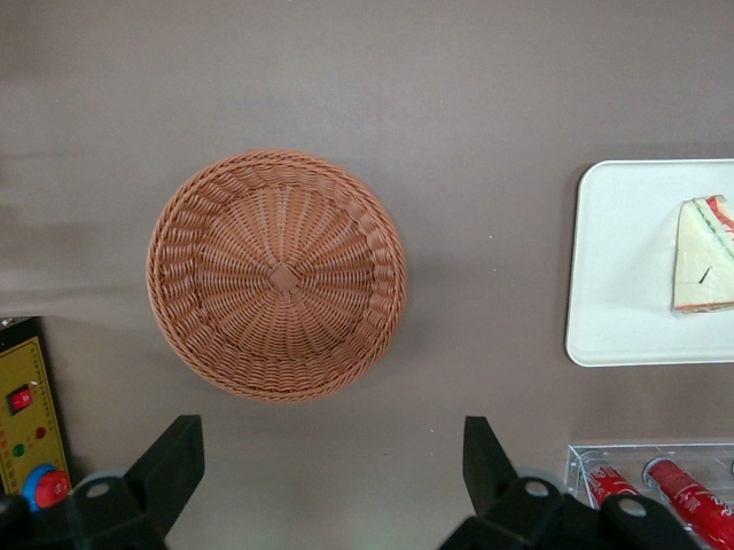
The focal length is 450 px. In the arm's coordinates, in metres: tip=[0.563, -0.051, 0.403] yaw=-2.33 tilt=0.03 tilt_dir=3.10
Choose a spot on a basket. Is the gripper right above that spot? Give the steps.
Basket: pixel (276, 258)
Where the gripper would land: (352, 265)
Error right in the image ~ -0.090 m
Error up in the image ~ 0.009 m
Image right, in the arm's axes = (cos(yaw), sin(yaw)) = (cos(-2.33), sin(-2.33)) = (-0.688, -0.725)
Image up, in the arm's axes = (-sin(yaw), cos(yaw)) = (0.725, -0.688)
Move = error right * image right + error up * image up = -0.090 * (-0.688, -0.725) + 0.009 * (0.725, -0.688) = (0.068, 0.059) m
Goal = tip + move = (0.563, -0.051) + (0.068, 0.059) = (0.631, 0.008) m
Distance to move = sqrt(0.068**2 + 0.059**2) = 0.090 m
Lined up (within 0.02 m)? 0.090 >= 0.02, so no
